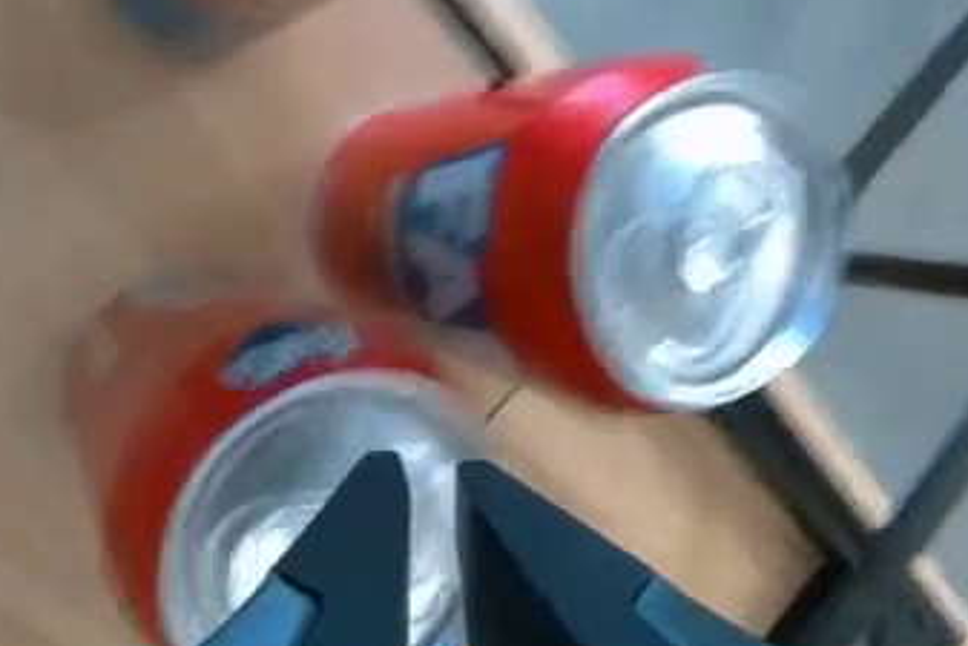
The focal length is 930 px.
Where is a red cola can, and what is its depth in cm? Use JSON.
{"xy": [593, 213], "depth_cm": 14.9}
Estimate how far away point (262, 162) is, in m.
0.25
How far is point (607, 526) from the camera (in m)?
0.37
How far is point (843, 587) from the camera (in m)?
0.41
